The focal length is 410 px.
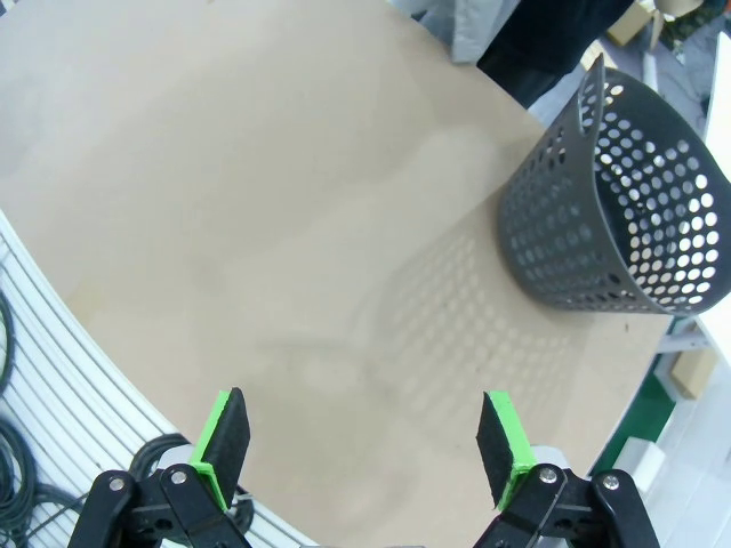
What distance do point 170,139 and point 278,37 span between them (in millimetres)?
200

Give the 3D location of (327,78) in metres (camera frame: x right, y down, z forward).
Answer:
(-0.050, -0.260, 0.472)

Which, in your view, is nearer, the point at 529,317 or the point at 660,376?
the point at 529,317

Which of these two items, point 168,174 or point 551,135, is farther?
point 168,174

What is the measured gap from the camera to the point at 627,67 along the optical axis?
1.85 metres

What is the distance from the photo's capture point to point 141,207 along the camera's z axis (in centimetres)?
40.4

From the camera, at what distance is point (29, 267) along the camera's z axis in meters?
0.48

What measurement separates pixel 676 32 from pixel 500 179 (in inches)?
118.75

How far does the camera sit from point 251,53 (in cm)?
46.0

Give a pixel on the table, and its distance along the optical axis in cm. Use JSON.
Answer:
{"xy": [287, 171], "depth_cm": 44.2}

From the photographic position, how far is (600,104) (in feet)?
0.76

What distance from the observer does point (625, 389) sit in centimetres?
48.2

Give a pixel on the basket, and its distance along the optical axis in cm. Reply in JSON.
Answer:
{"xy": [617, 206], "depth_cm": 47.8}

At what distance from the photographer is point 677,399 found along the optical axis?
1306 millimetres

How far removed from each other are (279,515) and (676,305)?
0.46 metres

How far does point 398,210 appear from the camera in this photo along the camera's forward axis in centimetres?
45.8

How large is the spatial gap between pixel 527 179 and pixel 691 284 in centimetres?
22.2

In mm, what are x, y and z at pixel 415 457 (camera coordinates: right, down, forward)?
(52, 184, 417)

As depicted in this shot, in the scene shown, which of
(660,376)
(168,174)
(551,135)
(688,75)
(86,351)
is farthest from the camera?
(688,75)
